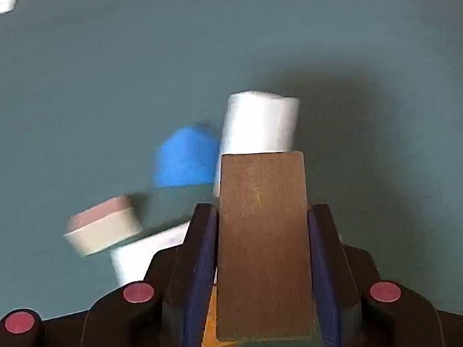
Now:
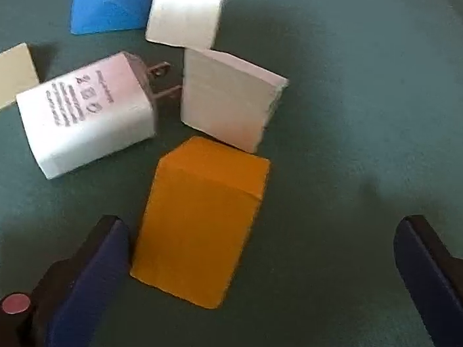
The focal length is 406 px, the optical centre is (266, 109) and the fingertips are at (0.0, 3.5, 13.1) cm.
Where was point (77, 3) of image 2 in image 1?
[161, 158]
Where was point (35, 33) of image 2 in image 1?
[129, 180]
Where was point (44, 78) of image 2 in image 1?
[139, 224]
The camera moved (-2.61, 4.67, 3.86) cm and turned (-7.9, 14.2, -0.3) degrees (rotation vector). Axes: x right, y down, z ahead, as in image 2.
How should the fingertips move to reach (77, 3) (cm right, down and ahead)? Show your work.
Same point in image 1: (161, 158)
Lens distortion: too large to triangulate
Depth ≈ 17.3 cm
Right of the camera ≈ -8.9 cm
Down from the camera ≈ -5.0 cm
Offset = (right, down, depth) - fingertips = (-8.9, -5.0, 17.3) - (0.0, 3.5, 13.1) = (-8.9, -8.5, 4.2) cm
Would the fingertips close on that exact spot? no
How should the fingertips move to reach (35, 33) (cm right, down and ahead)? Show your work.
Same point in image 1: (129, 180)
Lens distortion: too large to triangulate
Depth ≈ 16.6 cm
Right of the camera ≈ -10.8 cm
Down from the camera ≈ -3.6 cm
Offset = (right, down, depth) - fingertips = (-10.8, -3.6, 16.6) - (0.0, 3.5, 13.1) = (-10.8, -7.1, 3.5) cm
Would the fingertips close on that exact spot? no
